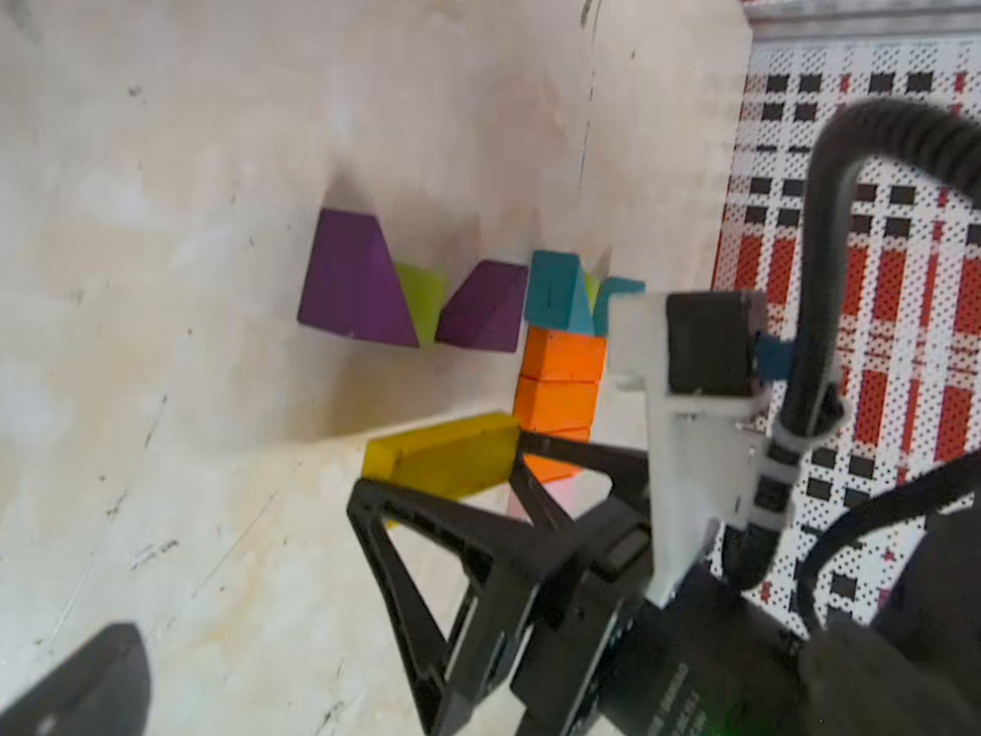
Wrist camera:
How far does the arm still need to advance before the fingertips are even with the small purple block at (482, 314)?
Answer:
Roughly 0.222 meters.
